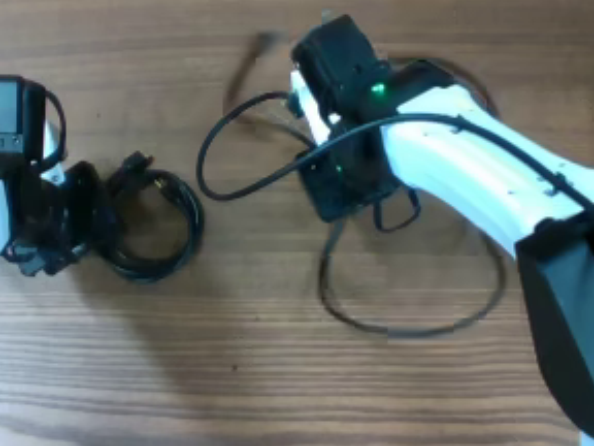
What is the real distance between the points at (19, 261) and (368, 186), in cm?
31.5
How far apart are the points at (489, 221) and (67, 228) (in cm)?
37.7
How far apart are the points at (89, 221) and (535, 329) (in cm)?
42.6
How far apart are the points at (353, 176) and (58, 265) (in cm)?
27.3
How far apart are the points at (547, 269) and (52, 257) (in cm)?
47.8
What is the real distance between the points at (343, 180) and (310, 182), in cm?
3.7
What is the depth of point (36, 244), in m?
0.784
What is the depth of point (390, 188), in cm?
84.7
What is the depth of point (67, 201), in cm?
80.2
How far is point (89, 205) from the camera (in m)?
0.824
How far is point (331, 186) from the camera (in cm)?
84.2
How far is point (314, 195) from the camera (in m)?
0.839
